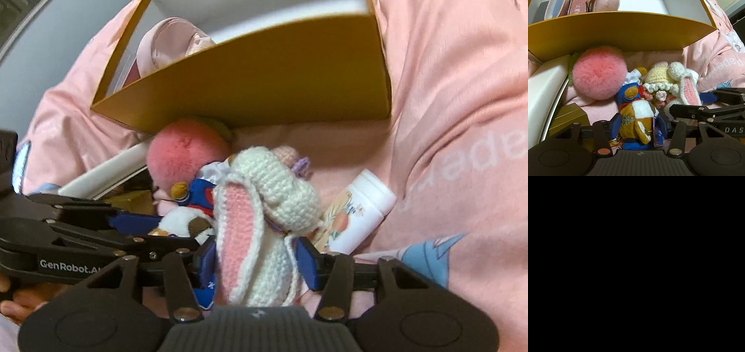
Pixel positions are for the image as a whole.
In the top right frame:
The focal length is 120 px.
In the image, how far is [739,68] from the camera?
171 millimetres

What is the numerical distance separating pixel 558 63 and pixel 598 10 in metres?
0.089

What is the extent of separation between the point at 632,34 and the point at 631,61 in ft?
0.236

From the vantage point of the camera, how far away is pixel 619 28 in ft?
0.412

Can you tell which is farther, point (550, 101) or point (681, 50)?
point (681, 50)

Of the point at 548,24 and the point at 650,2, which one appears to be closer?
the point at 548,24

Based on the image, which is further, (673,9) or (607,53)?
(673,9)

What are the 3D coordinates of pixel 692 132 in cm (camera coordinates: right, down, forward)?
(4.4, 3.5, 8.3)

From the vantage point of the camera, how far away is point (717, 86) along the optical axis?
0.187 metres

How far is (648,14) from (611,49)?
70 millimetres

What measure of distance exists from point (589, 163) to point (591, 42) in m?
0.140

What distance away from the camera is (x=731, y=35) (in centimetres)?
25.4

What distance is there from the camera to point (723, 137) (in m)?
0.060

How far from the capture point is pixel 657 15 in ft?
0.360

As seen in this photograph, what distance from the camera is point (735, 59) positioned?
0.176 m

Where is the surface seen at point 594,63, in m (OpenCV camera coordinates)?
(-0.051, -0.030, 0.140)

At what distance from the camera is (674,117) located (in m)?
0.155
